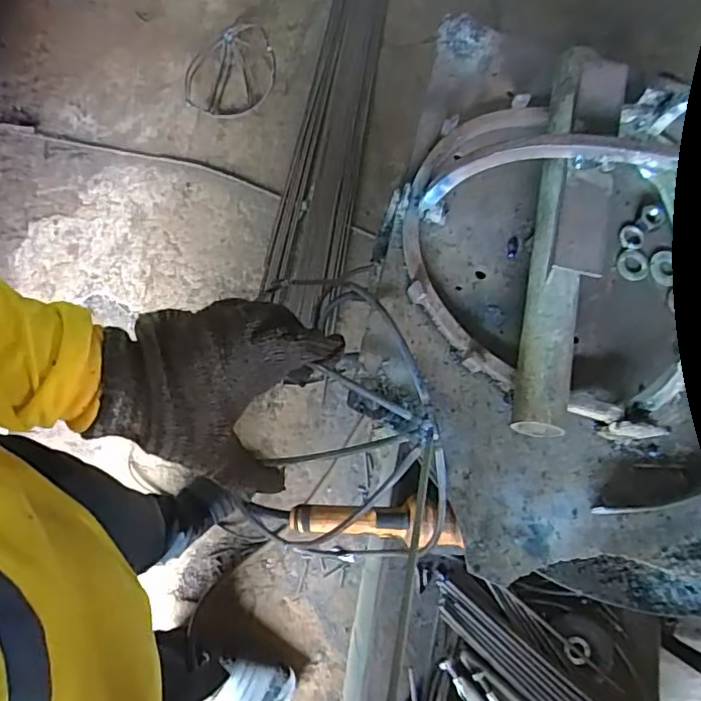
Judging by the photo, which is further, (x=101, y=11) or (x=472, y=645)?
(x=101, y=11)

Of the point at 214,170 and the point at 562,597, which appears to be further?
the point at 214,170

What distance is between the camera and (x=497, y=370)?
1.259 ft

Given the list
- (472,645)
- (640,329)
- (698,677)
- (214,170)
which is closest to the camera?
(640,329)

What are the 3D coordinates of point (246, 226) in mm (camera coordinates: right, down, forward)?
(-248, -296, 1367)

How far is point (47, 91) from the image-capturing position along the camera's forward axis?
146.6 centimetres

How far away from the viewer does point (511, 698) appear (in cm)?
59.4

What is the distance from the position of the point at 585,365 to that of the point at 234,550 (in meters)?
0.930

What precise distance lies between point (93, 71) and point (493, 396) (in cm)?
148.5

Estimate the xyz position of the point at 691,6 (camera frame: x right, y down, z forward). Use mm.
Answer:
(860, -868, 1448)

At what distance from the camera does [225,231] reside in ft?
4.451

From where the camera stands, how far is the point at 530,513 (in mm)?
365

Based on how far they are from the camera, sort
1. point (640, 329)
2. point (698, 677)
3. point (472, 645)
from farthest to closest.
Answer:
point (698, 677), point (472, 645), point (640, 329)

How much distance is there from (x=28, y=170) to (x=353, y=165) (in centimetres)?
78.8

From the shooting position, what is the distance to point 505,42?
0.470m

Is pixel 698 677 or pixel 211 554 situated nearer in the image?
pixel 698 677

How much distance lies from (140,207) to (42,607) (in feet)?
4.177

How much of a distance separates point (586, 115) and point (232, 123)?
1251 mm

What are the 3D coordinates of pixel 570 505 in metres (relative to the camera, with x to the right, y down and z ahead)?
(0.141, 0.099, 0.369)

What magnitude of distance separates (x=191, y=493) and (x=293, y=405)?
0.270 meters

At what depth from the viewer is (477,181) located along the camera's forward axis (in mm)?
438

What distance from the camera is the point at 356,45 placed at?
1.544 meters

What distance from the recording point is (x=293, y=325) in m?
0.374
